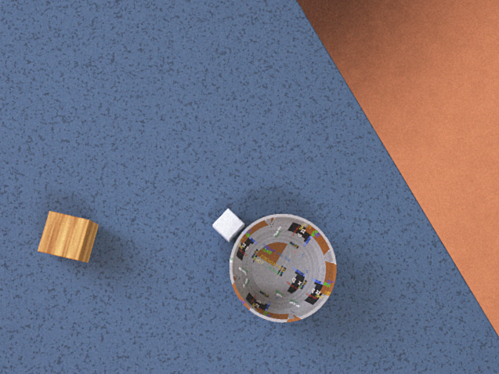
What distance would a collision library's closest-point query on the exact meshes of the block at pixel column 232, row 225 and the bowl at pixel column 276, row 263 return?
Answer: approx. 0.012 m
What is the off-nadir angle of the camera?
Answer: approx. 11 deg
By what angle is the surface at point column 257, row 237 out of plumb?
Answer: approx. 29 deg
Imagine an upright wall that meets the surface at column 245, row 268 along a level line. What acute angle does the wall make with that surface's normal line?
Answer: approx. 57 deg
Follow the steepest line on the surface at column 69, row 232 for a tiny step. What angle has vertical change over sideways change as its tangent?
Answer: approx. 0 deg
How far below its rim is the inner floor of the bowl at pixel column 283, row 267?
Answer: approx. 0.046 m
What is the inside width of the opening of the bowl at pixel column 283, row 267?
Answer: approx. 0.097 m
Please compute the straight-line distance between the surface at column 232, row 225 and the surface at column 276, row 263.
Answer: approx. 0.063 m
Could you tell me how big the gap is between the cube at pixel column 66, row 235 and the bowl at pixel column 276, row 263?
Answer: approx. 0.142 m
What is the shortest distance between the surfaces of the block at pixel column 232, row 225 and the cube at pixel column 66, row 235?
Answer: approx. 0.119 m
